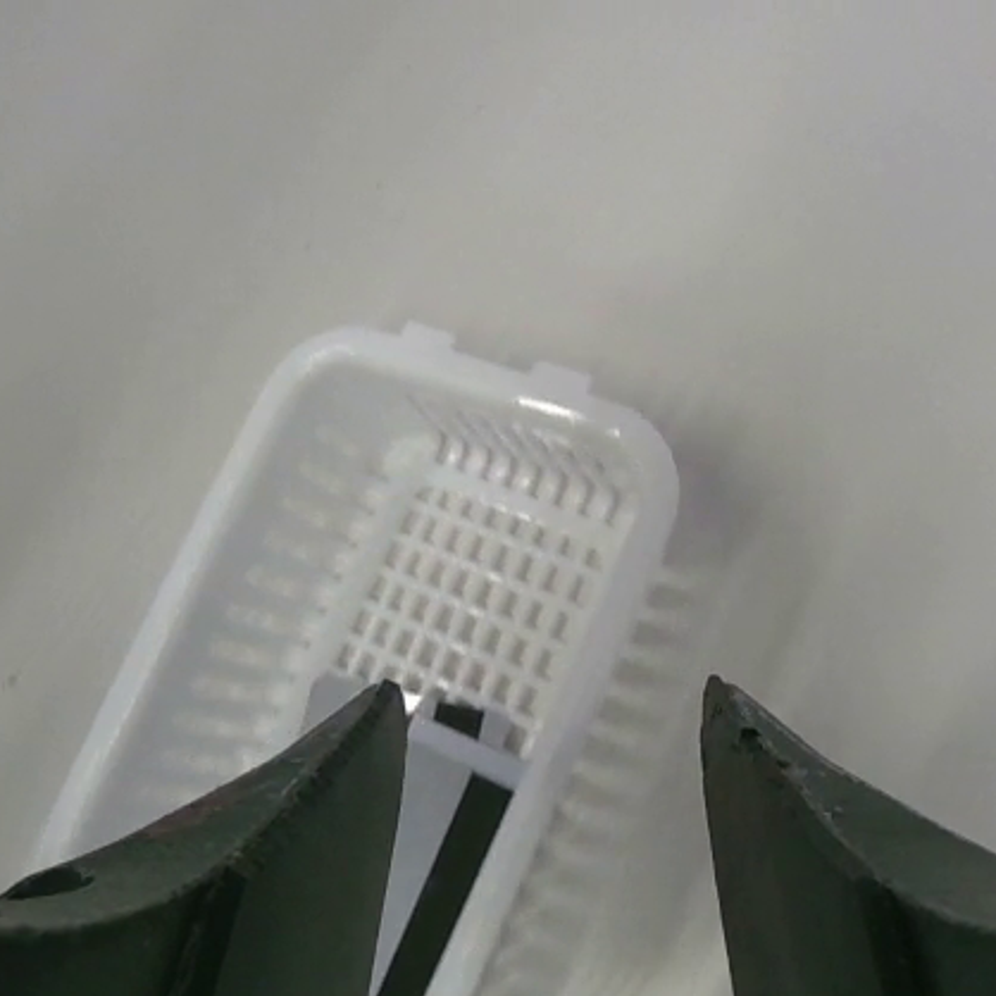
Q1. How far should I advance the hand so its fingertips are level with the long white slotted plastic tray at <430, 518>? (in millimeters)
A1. Around 85 mm.

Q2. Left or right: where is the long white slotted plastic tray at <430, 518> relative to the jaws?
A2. Left.

